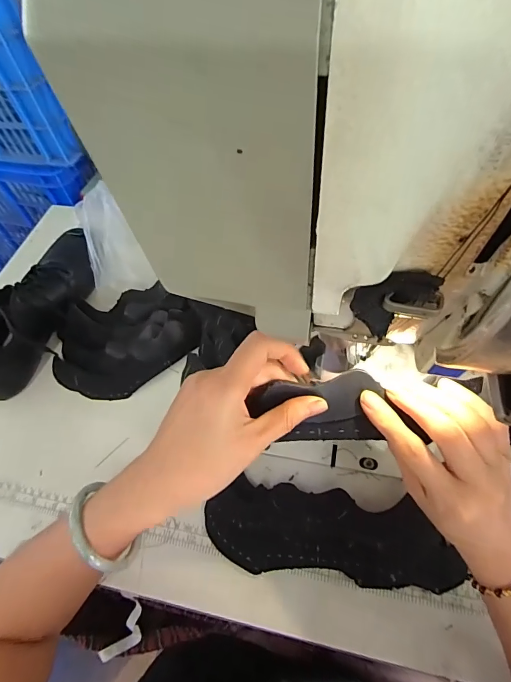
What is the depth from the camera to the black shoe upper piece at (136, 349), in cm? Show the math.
Edges: (57, 335), (201, 335)
Real span across the line of sight ≈ 19.1 cm
Span in pixels = 201 - 57 = 144 px
Focal length ≈ 380 px
Distance from the camera = focal length * real span / span in pixels = 380 * 19.1 / 144 = 50.4 cm
